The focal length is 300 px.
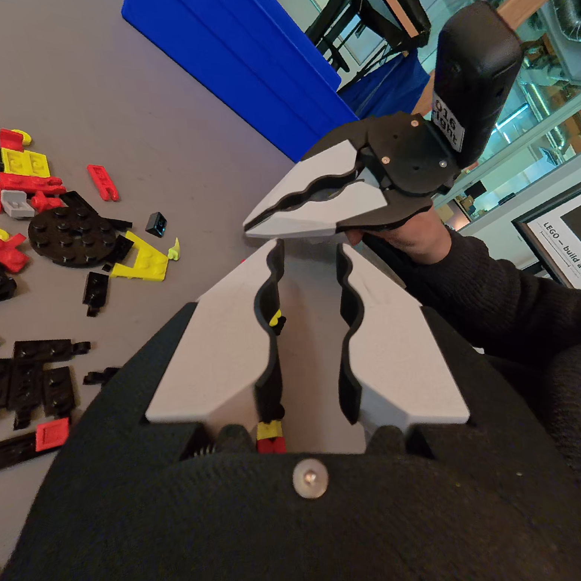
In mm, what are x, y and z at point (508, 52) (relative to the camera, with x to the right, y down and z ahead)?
(104, -113, 127)

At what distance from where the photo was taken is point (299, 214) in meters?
0.205

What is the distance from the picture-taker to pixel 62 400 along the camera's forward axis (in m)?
0.117

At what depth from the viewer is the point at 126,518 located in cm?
5.0

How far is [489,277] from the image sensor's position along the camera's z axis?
1.102 ft

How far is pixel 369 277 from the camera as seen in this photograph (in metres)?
0.105

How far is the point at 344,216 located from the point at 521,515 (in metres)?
0.179

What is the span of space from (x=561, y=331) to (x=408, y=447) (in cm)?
36.7

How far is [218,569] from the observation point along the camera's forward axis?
0.145ft

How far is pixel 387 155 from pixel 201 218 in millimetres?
144

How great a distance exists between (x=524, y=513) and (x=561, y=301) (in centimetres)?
38.7

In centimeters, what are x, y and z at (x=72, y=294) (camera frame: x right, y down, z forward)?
(-9.5, 0.1, 14.2)

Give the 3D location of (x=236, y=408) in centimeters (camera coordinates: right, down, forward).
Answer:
(-1.1, 2.6, 6.9)

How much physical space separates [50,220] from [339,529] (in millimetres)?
169

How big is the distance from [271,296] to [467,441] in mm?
68

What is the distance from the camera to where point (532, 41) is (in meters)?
3.678

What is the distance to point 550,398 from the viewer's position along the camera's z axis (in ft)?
0.692

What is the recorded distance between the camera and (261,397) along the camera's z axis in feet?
0.236
